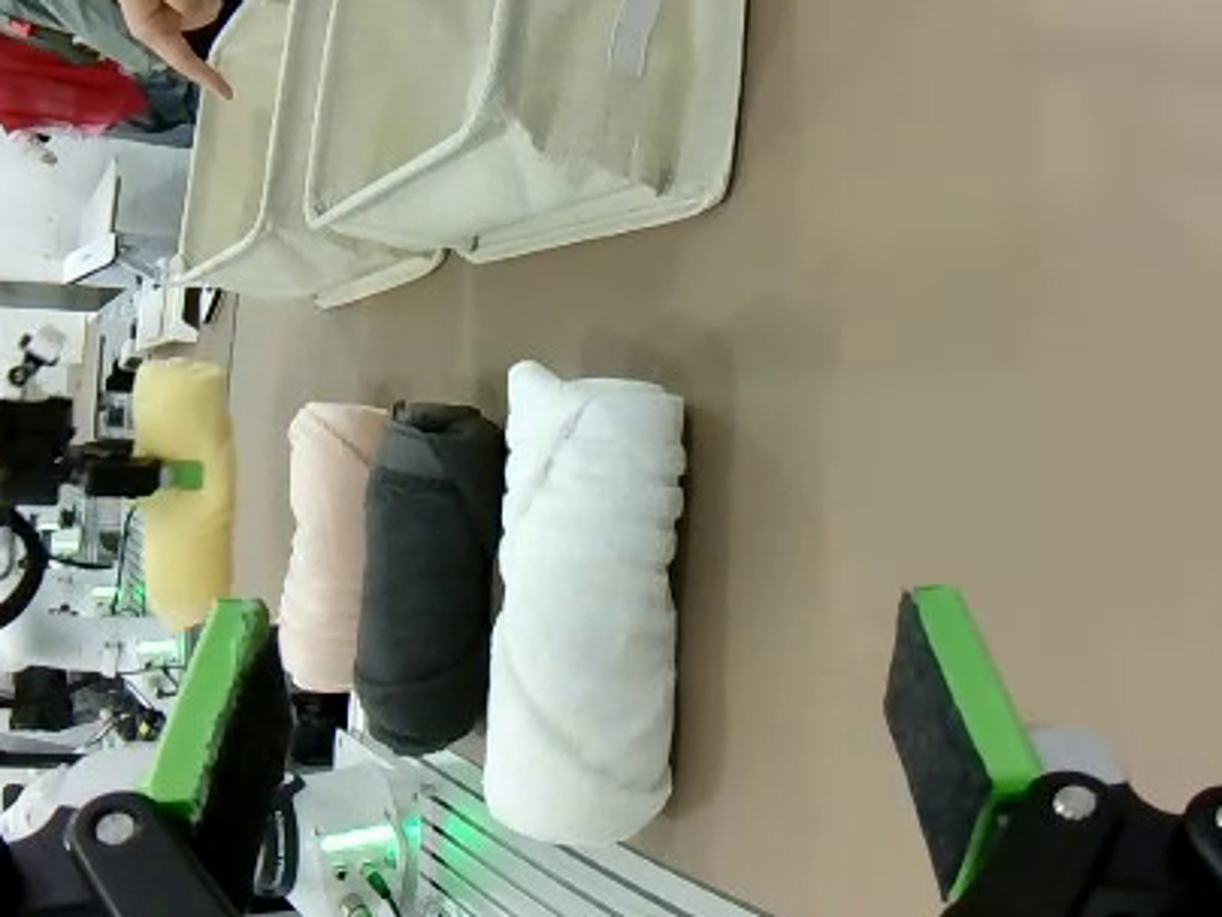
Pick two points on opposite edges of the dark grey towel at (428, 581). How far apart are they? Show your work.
True size ≈ 21.0 cm
Endpoints: (417, 753), (440, 406)
Size in pixels = sqrt((440 - 417)^2 + (753 - 406)^2) = 348 px
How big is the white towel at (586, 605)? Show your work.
True size ≈ 20.8 cm
Endpoints: (574, 843), (598, 381)
Size in pixels = sqrt((598 - 574)^2 + (843 - 381)^2) = 463 px
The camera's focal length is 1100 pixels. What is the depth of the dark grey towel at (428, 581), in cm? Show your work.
Distance from the camera = focal length * true size / size in pixels = 1100 * 21.0 / 348 = 66.4 cm
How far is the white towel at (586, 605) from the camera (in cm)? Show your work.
Distance from the camera = focal length * true size / size in pixels = 1100 * 20.8 / 463 = 49.4 cm
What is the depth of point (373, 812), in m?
1.051
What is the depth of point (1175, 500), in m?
0.304
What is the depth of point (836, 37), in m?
0.460
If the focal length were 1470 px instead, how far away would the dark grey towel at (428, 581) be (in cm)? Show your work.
Distance from the camera = focal length * true size / size in pixels = 1470 * 21.0 / 348 = 88.7 cm
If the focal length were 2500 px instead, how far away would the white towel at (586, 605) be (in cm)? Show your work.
Distance from the camera = focal length * true size / size in pixels = 2500 * 20.8 / 463 = 112.3 cm
